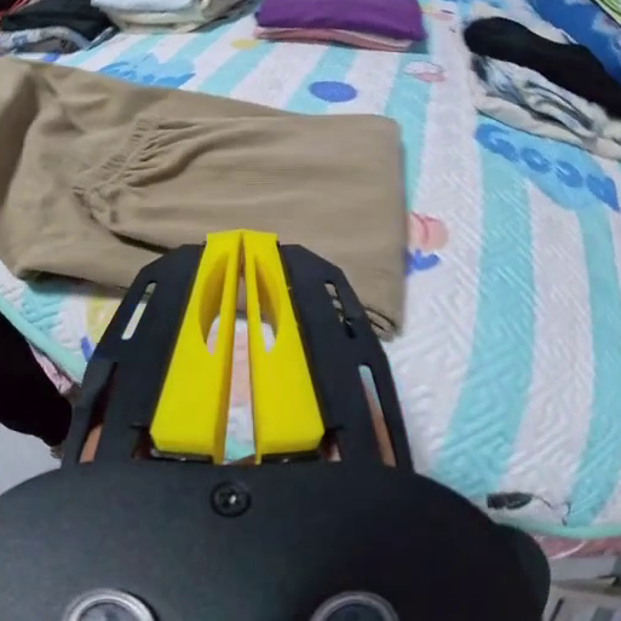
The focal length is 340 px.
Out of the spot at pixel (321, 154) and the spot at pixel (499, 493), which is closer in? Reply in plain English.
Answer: Should be the spot at pixel (499, 493).
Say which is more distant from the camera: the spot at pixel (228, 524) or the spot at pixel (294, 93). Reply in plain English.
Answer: My answer is the spot at pixel (294, 93).
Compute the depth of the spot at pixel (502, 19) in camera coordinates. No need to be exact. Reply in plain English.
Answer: Depth: 0.44 meters.
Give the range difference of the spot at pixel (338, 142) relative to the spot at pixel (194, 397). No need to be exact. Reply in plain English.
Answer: The gap is 0.25 meters.
